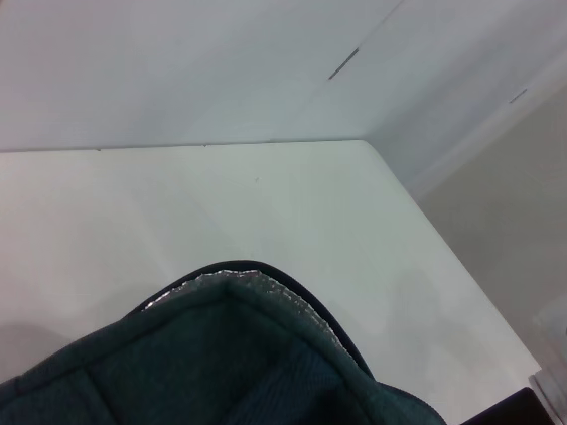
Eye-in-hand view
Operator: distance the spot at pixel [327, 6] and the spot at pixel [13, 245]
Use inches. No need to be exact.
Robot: 12
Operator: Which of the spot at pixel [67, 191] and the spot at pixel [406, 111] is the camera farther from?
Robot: spot at pixel [406, 111]
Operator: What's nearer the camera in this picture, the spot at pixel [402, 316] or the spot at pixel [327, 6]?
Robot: spot at pixel [327, 6]
